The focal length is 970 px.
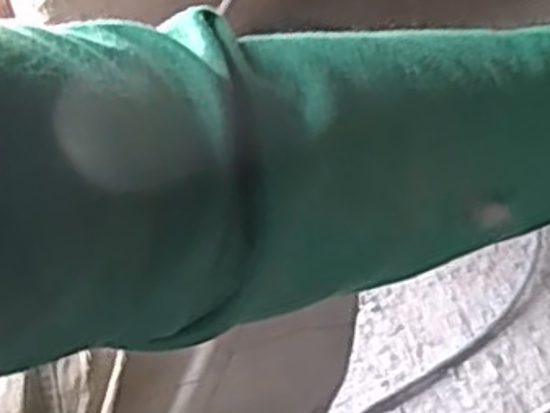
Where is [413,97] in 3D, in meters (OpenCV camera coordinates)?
(0.046, -0.037, 0.334)

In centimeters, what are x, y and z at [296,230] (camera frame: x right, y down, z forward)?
(0.6, 0.8, 31.8)

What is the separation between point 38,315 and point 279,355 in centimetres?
19.3

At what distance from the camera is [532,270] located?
84.2 centimetres

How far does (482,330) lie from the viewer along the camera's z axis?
0.82 meters

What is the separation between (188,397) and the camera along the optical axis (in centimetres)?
40.8

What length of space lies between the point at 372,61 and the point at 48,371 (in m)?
0.18

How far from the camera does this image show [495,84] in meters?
0.35

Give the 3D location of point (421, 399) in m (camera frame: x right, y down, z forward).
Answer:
(0.113, 0.151, 0.796)

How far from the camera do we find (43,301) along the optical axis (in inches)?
9.16

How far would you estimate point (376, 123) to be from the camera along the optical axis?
32.6cm

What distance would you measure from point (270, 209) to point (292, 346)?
0.12 metres

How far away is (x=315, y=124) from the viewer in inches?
12.52

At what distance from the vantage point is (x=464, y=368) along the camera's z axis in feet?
2.65

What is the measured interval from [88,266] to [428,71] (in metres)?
0.15

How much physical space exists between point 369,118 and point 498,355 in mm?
532

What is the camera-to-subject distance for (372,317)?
0.81 m
